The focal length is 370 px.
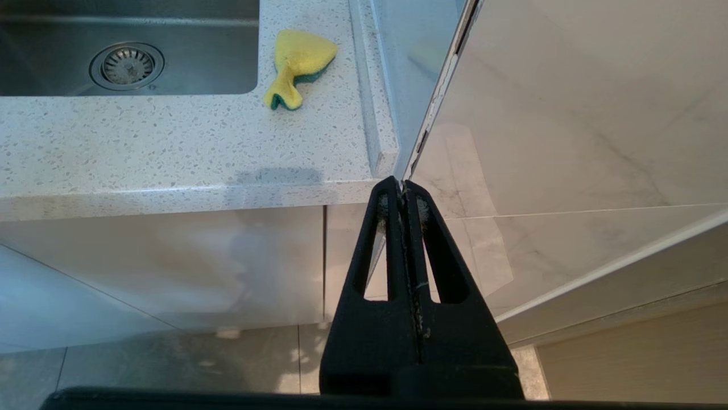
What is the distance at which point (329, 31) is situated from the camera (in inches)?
15.09

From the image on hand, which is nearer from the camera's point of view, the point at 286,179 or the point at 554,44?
the point at 554,44

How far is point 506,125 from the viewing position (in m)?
0.214

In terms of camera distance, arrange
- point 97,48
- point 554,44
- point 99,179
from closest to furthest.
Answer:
point 554,44
point 99,179
point 97,48

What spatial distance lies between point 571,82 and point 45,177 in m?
0.364

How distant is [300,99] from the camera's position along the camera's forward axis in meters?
0.321

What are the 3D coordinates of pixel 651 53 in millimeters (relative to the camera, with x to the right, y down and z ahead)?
(134, -73, 171)

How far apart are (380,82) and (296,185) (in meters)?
0.110

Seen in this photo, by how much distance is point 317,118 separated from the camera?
329 mm

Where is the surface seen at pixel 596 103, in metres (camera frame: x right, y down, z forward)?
(0.127, -0.058, 0.201)

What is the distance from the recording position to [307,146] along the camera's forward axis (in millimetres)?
314

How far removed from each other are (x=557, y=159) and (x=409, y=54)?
124 millimetres

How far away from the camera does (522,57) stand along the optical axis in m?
0.170

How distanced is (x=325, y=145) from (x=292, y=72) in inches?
3.00

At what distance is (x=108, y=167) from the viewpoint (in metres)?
0.285

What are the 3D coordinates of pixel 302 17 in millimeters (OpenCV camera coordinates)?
(-69, -204, 389)

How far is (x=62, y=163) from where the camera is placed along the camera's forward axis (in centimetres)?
28.2

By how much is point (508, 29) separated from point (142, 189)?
27.2 cm

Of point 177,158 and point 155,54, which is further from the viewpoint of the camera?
point 155,54

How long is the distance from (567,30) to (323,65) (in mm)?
234

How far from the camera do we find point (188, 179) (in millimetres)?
288

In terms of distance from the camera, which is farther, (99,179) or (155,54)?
(155,54)

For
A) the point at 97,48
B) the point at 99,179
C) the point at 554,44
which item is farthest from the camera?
the point at 97,48
